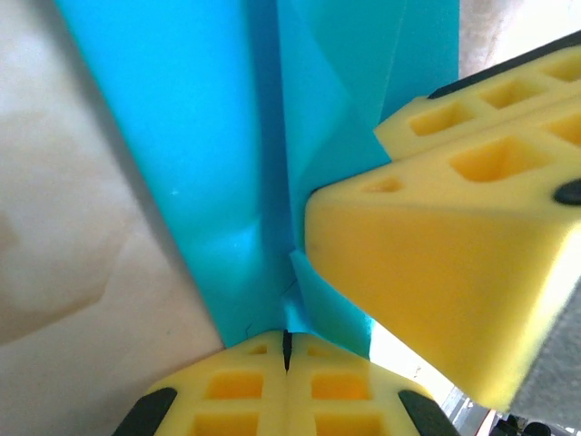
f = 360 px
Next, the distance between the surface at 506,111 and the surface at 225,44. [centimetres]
5 cm or so.
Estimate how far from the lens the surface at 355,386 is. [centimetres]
Close to 7 cm.
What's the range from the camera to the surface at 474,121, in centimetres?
It's 6 cm away.
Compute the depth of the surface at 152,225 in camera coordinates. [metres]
Close to 0.06 m.
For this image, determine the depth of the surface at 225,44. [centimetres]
Somewhere near 5 cm.
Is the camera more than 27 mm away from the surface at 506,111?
yes
